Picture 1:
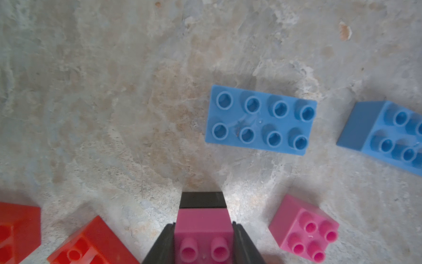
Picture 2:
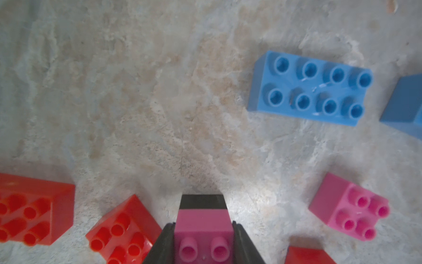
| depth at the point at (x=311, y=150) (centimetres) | 11.2 |
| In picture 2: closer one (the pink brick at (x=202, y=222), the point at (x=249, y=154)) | pink brick at (x=202, y=222) |
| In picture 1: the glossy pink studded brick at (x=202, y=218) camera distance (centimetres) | 8.1 |
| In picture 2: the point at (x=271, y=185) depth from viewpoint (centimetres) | 11.4 |
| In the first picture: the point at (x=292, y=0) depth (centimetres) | 10.2 |
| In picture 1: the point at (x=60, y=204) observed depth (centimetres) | 11.0 |
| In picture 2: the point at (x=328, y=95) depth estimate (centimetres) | 9.8 |
